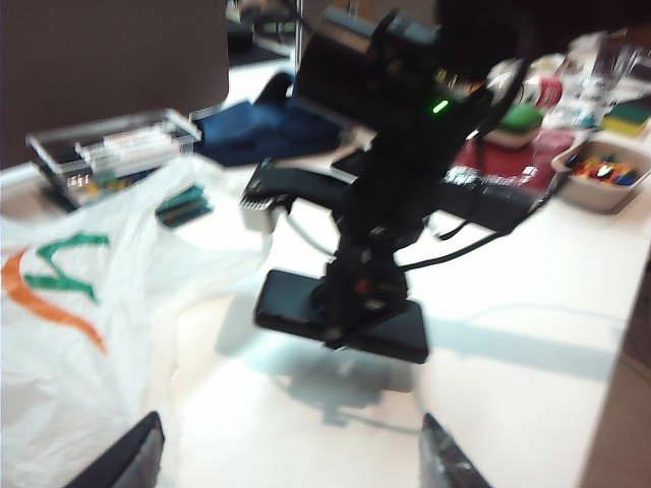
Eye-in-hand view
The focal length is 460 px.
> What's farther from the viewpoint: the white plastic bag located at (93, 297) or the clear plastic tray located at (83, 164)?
The clear plastic tray
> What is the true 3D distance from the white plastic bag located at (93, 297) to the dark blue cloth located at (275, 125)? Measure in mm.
493 mm
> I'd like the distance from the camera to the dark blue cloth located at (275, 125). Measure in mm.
693 mm
